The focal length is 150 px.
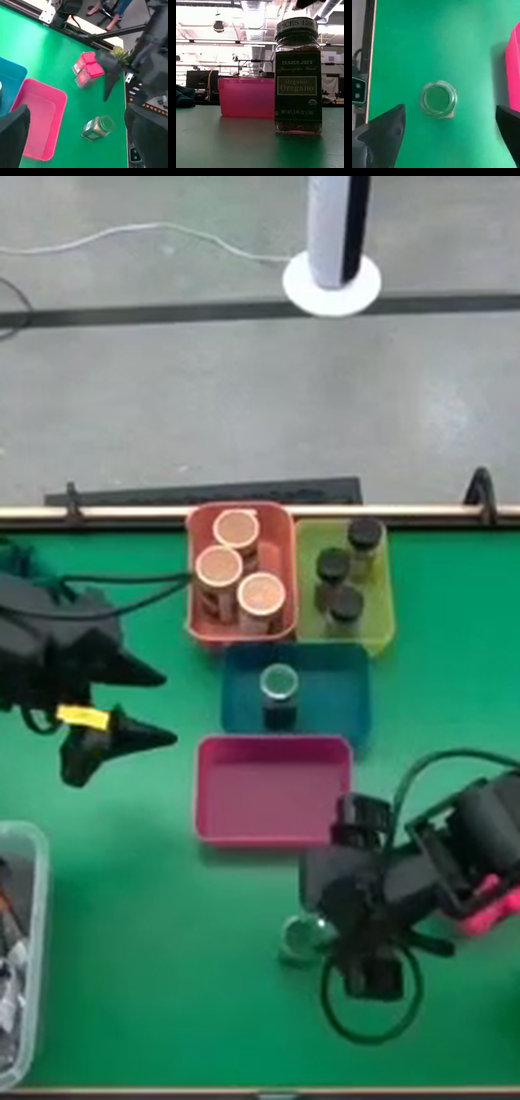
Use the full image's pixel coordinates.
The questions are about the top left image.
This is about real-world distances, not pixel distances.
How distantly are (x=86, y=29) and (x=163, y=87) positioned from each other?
1.883 feet

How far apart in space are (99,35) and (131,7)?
3.394 meters

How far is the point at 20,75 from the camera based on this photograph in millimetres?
424

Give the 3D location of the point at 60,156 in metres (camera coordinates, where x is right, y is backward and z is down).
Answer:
(-0.062, -0.397, 0.194)

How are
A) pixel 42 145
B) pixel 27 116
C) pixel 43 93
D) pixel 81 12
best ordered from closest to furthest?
pixel 27 116 → pixel 42 145 → pixel 43 93 → pixel 81 12

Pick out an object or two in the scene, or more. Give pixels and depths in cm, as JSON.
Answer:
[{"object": "jar", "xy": [98, 128], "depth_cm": 39.2}, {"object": "blocks", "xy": [87, 70], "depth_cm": 50.0}]

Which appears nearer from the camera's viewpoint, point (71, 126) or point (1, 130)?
point (1, 130)

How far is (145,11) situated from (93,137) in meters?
4.120

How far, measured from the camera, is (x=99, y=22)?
255.1 centimetres

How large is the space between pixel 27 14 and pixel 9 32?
136 millimetres

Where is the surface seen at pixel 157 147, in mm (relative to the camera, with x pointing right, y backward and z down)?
(36, -78, 31)

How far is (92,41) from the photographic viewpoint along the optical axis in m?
0.694

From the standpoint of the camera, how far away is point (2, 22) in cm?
53.6

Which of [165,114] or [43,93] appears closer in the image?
[43,93]

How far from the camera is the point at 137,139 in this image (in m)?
0.094

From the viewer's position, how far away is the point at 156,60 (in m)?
0.262

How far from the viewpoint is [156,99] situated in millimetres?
2216

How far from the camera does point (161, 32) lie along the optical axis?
10.80 inches
